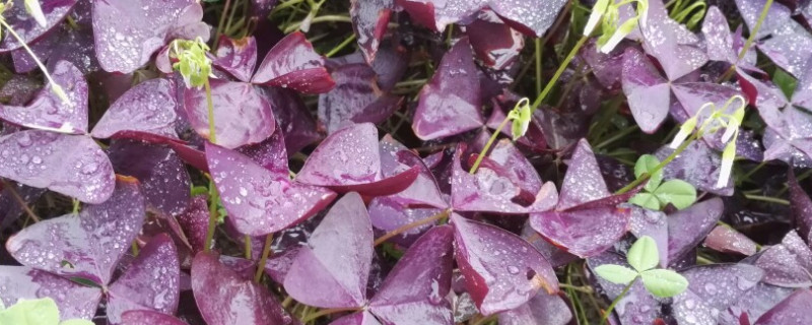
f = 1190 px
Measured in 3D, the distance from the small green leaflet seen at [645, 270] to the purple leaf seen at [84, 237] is 18.4 cm.
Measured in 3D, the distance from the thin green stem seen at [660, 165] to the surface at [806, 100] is 8.5 cm.
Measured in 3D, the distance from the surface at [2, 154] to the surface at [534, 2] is 18.7 cm.
